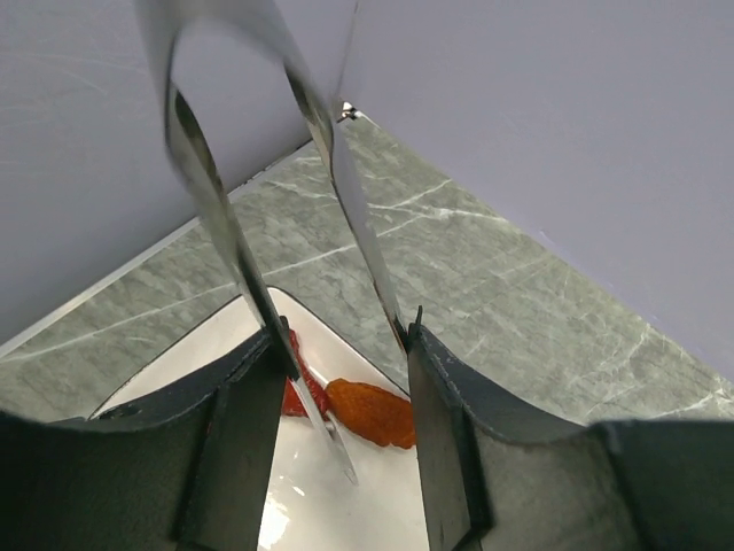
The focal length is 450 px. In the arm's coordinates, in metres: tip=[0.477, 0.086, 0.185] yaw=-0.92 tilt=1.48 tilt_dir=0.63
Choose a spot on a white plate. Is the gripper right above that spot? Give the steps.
White plate: pixel (314, 507)
Spot straight below the gripper: (294, 445)
Error right in the image: about 0.016 m
Error up in the image: about -0.034 m
Image right, in the arm's axes = (cos(yaw), sin(yaw)) = (cos(-0.92), sin(-0.92)) = (0.606, -0.796)
Image up, in the arm's axes = (-sin(yaw), cos(yaw)) = (0.796, 0.606)
Move = error right * image right + error up * image up = 0.016 * (0.606, -0.796) + (-0.034) * (0.796, 0.606) = (-0.017, -0.033) m
Goal = tip + move = (0.477, 0.086) + (-0.017, -0.033) = (0.460, 0.053) m
Distance to move = sqrt((-0.017)^2 + (-0.033)^2) = 0.037 m
Lined up (within 0.02 m)? 0.037 >= 0.02, so no
